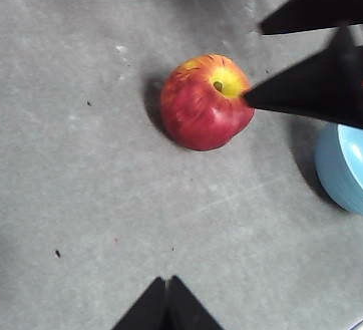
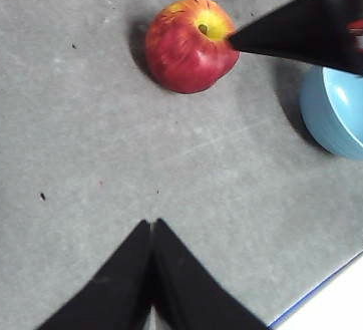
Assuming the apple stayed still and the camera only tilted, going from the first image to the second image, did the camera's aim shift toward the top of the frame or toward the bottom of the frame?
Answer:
toward the bottom of the frame
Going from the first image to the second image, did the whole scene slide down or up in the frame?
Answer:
up
